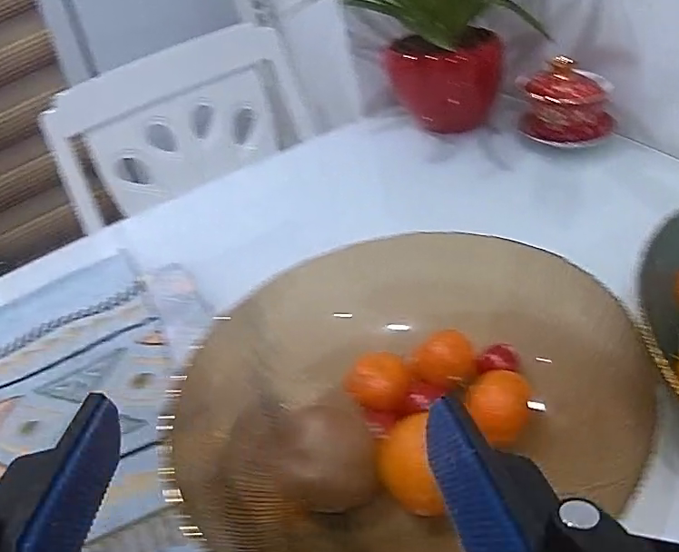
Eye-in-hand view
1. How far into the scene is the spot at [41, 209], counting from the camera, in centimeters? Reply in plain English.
The spot at [41, 209] appears at a camera distance of 175.9 cm.
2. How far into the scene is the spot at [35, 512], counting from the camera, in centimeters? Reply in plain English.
The spot at [35, 512] appears at a camera distance of 7.0 cm.
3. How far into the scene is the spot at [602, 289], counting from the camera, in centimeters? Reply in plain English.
The spot at [602, 289] appears at a camera distance of 31.5 cm.
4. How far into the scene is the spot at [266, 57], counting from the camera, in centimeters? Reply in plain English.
The spot at [266, 57] appears at a camera distance of 78.6 cm.
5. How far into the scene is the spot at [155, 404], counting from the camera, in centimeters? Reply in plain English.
The spot at [155, 404] appears at a camera distance of 38.6 cm.
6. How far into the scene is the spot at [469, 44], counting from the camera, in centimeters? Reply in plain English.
The spot at [469, 44] appears at a camera distance of 63.4 cm.
